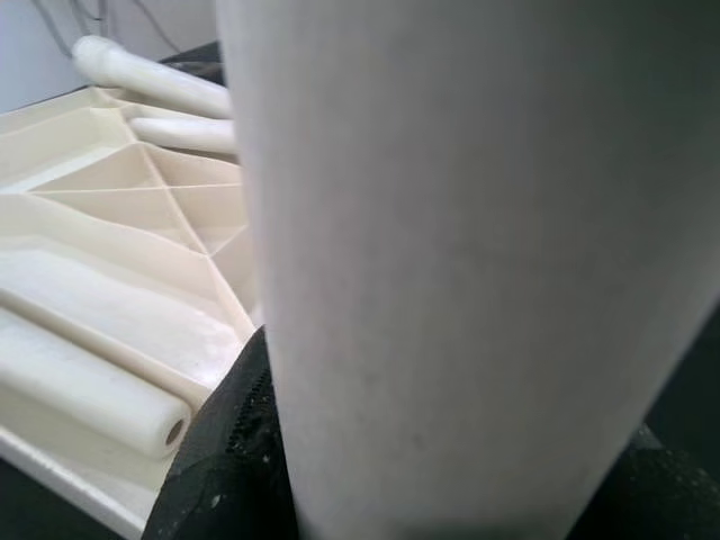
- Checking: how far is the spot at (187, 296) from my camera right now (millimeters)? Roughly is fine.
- 258 millimetres
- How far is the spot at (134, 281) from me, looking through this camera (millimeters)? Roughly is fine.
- 264 millimetres
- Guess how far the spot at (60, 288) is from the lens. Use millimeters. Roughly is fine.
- 249 millimetres
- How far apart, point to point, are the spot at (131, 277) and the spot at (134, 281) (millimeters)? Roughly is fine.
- 6 millimetres
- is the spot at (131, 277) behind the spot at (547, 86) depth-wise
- yes
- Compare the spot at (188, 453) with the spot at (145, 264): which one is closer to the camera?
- the spot at (188, 453)
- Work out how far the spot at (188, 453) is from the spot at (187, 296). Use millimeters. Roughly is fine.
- 213 millimetres
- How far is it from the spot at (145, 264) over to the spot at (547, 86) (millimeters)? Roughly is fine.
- 276 millimetres
